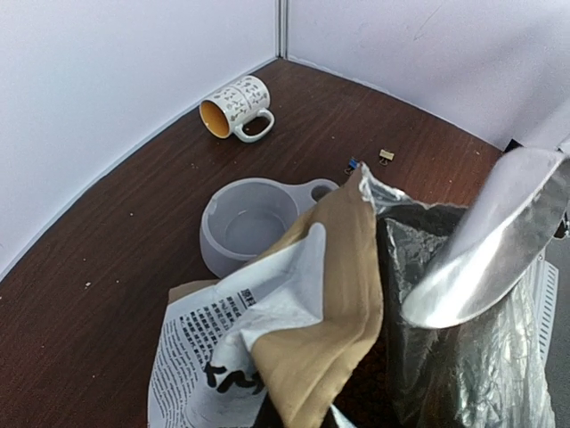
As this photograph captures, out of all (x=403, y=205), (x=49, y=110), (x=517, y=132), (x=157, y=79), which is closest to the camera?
(x=403, y=205)

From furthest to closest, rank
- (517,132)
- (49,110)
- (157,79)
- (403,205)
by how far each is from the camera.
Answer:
(517,132), (157,79), (49,110), (403,205)

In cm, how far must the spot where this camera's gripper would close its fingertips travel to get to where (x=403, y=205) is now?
7.7

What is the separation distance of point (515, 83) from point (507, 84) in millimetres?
21

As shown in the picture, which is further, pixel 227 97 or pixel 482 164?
pixel 482 164

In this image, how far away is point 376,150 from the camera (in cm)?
55.7

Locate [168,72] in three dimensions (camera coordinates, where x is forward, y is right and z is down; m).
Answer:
(0.550, -0.265, -0.323)

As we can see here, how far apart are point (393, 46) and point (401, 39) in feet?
0.10

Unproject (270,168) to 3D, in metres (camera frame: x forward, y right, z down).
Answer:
(0.518, -0.039, -0.095)

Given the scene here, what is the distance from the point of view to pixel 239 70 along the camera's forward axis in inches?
28.62

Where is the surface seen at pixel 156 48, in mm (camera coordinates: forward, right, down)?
(492, -275, -352)

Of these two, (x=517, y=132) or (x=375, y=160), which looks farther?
(x=517, y=132)

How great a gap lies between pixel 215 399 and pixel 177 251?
371 mm

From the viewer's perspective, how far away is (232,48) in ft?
2.17

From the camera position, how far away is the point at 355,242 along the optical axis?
11.1 cm

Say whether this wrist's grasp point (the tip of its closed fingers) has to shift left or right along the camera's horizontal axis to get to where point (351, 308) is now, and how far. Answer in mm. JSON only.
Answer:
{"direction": "right", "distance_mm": 18}

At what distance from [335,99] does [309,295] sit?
0.64 m

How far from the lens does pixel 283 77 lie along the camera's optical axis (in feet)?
2.36

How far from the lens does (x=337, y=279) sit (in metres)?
0.11

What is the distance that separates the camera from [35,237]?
16.70 inches

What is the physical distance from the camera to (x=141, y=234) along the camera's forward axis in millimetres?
435

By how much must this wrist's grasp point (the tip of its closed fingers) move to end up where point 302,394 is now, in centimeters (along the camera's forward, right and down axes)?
(-3.6, 0.1, -1.7)

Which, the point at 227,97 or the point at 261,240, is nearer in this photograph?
the point at 261,240

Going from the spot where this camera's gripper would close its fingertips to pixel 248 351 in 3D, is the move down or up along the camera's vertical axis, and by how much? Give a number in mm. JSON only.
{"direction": "up", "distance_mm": 18}

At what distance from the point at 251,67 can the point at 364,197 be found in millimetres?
781

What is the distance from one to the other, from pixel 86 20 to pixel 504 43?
0.82 m

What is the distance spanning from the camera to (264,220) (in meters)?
0.45
